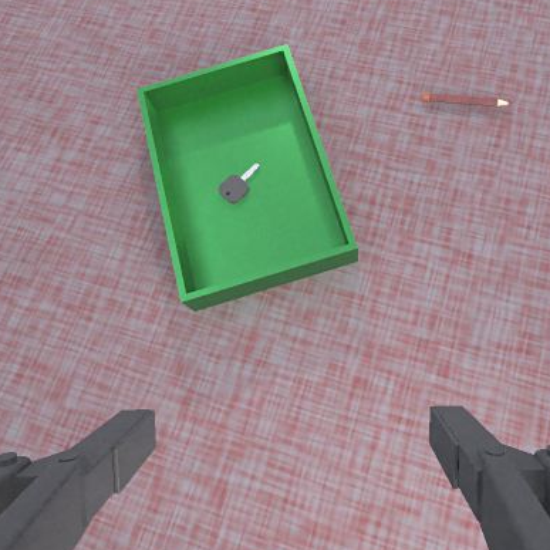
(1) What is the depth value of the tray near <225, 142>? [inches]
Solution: approx. 18.6 inches
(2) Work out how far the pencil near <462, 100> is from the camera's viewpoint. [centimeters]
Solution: approx. 43.6 centimeters
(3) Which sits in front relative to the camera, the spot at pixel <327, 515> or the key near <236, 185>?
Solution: the spot at pixel <327, 515>
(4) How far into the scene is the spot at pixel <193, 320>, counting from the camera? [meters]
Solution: approx. 0.422 meters
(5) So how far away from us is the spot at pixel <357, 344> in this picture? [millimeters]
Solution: approx. 389 millimeters
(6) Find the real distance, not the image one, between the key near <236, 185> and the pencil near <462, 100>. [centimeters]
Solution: approx. 23.8 centimeters
